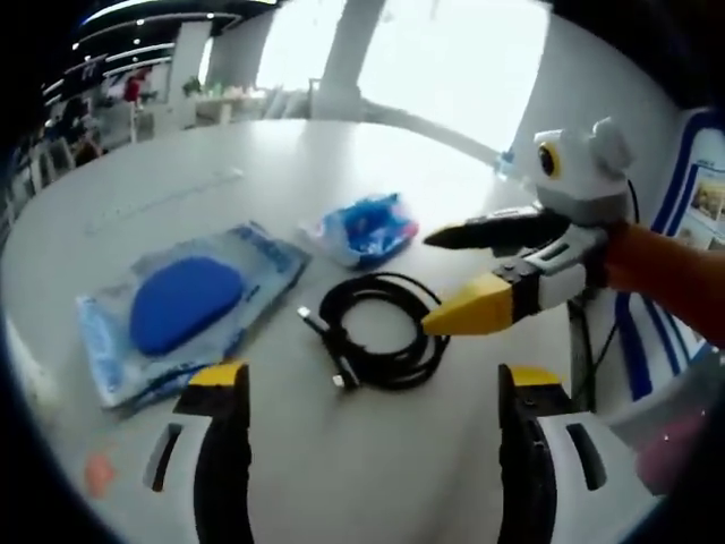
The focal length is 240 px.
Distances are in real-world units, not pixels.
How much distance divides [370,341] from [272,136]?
692 millimetres

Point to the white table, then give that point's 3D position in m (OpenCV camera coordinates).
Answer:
(453, 453), at (0.057, 0.131, 0.123)

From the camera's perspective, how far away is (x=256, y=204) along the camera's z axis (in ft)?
0.969

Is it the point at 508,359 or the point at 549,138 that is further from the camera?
the point at 508,359

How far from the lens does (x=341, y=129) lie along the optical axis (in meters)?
0.933

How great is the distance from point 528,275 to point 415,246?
21.0cm

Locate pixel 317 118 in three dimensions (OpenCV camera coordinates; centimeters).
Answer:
(-30.2, -81.2, 112.7)

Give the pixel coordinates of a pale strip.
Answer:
(170,198)

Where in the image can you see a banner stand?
(697, 205)

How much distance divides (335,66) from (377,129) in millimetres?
1941

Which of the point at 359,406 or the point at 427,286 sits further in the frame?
the point at 427,286

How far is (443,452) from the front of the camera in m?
0.123

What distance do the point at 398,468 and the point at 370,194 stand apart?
0.394m

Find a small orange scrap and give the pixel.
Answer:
(101,473)

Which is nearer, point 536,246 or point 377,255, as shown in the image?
point 536,246

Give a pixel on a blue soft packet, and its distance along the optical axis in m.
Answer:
[363,227], 0.275 m

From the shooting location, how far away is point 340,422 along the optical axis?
0.423ft

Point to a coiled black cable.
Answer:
[380, 331]

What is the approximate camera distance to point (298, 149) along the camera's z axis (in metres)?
0.545

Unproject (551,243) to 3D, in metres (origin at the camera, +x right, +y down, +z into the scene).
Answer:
(0.117, -0.015, 0.125)

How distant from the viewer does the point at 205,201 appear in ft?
0.892

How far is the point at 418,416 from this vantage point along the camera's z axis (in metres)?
0.144

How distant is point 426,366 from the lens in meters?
0.174
